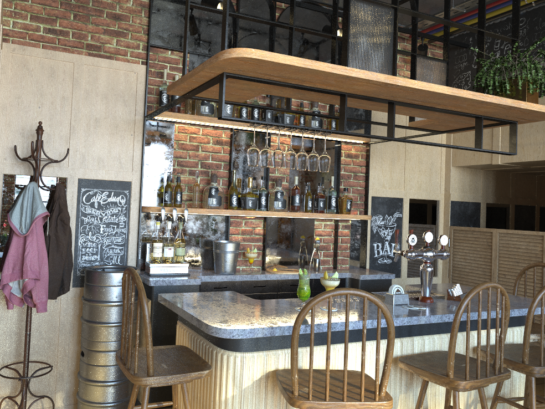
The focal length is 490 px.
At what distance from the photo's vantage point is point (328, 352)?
1937 mm

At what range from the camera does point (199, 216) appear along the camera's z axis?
12.5ft

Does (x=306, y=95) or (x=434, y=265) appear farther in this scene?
(x=434, y=265)

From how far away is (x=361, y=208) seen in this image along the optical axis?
15.2ft

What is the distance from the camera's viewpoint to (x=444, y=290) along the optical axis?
3.52 meters

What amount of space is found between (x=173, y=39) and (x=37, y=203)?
1670mm

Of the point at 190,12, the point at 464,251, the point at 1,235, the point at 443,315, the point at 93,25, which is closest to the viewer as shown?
the point at 443,315

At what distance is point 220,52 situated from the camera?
83.7 inches

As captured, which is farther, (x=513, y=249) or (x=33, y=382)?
(x=513, y=249)

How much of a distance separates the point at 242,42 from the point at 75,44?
4.40 feet

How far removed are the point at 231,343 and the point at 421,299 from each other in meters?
1.32

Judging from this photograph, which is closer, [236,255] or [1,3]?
[1,3]

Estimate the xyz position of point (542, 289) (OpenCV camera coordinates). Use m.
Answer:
(1.36, 0.42, 2.63)

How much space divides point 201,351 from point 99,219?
1.47 metres

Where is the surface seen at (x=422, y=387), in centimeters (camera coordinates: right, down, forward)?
(75, 91, 256)

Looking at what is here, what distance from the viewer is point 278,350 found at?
231 cm

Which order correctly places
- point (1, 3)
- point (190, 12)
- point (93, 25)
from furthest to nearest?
point (190, 12) → point (93, 25) → point (1, 3)

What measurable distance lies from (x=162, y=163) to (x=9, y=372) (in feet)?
5.81

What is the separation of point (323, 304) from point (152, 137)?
1.80 metres

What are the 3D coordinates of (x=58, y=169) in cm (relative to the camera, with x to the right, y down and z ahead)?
(-149, -24, 326)

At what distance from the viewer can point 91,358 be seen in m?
3.09

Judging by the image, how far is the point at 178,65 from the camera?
3709 millimetres

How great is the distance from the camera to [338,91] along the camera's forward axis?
2650 millimetres
